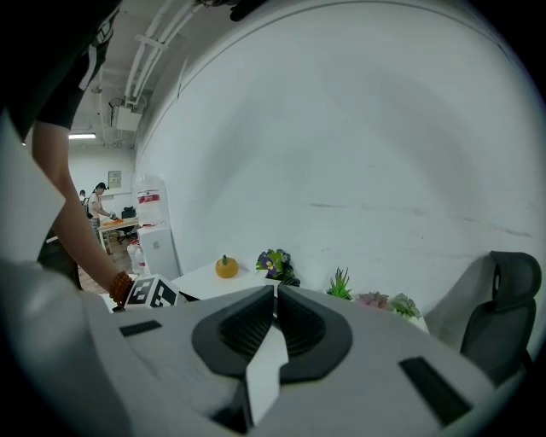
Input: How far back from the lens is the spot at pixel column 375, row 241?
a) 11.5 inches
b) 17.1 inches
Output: a) 11.5 inches
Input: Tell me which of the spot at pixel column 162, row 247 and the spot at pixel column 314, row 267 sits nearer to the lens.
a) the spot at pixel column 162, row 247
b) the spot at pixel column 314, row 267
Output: b) the spot at pixel column 314, row 267
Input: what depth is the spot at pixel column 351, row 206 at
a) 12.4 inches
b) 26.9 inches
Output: a) 12.4 inches
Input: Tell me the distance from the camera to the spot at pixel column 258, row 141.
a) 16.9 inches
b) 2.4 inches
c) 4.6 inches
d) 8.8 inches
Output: a) 16.9 inches
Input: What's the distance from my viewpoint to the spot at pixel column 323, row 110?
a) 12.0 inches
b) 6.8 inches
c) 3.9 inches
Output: a) 12.0 inches
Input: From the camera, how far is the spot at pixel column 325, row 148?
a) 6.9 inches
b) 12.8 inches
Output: b) 12.8 inches
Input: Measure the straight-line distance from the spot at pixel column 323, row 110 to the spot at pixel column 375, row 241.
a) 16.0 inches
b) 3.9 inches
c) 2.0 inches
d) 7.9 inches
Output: a) 16.0 inches
